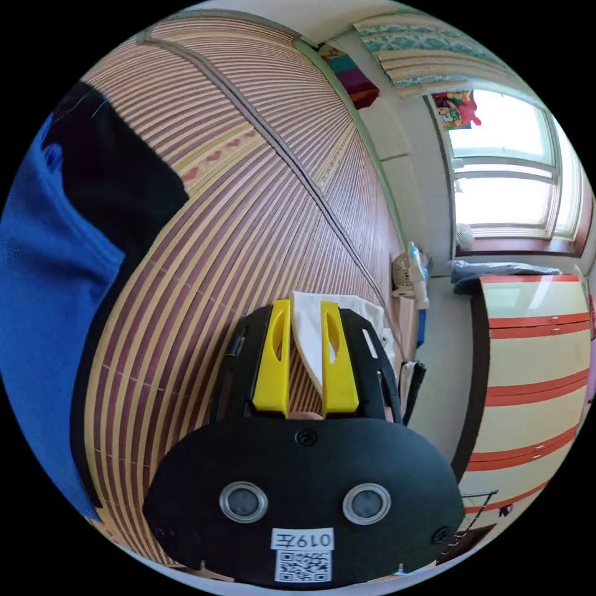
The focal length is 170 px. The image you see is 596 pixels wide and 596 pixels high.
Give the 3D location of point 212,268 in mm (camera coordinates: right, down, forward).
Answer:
(-103, -42, 190)

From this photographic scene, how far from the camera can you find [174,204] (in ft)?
0.424

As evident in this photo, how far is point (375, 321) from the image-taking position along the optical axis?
0.551 metres

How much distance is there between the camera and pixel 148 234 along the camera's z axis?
0.114 metres

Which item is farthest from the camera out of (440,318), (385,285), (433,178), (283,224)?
(440,318)

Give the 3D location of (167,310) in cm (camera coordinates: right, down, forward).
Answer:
(-13.7, 0.6, 15.0)

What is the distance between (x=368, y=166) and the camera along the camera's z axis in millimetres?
816

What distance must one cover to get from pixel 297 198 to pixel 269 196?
0.074 meters

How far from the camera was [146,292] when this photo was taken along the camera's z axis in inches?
5.22

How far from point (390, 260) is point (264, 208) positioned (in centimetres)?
101.2

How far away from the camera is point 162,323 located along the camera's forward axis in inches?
5.71

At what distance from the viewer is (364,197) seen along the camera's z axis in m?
0.667

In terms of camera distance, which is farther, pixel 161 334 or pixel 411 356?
pixel 411 356

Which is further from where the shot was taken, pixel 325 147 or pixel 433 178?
pixel 433 178

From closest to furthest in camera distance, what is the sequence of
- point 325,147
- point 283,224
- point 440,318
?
point 283,224 → point 325,147 → point 440,318

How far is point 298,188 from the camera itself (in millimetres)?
311

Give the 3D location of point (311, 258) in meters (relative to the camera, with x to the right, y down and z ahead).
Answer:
(0.024, -0.091, 0.344)

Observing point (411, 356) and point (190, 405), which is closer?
point (190, 405)

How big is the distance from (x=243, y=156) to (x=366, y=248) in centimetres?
52.8

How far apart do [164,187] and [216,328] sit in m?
0.162

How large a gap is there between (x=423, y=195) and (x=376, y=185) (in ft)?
3.412

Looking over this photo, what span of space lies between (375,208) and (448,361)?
95.53 inches

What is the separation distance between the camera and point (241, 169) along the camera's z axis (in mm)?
208
